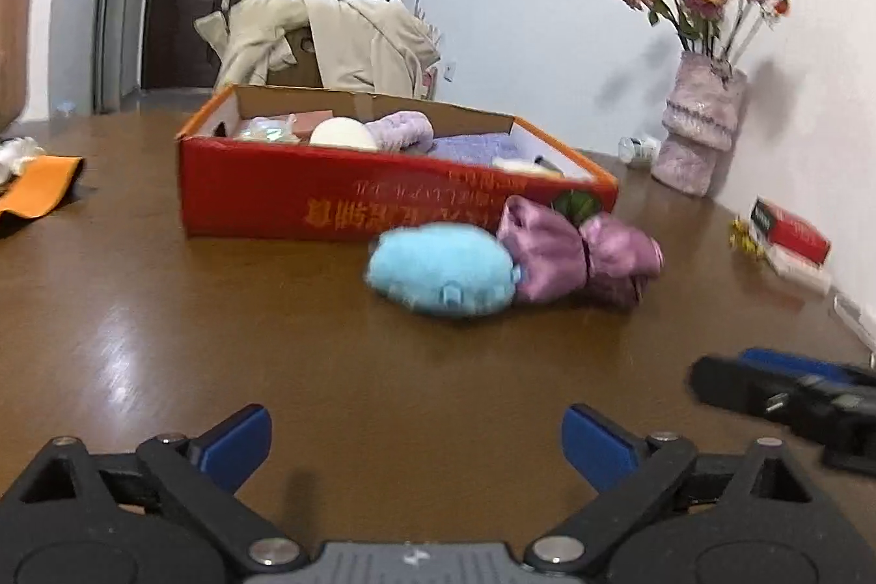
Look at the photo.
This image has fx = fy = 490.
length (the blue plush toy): 88 mm
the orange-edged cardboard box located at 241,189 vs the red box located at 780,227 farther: the red box
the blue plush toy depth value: 267 mm
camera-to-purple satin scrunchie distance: 299 mm
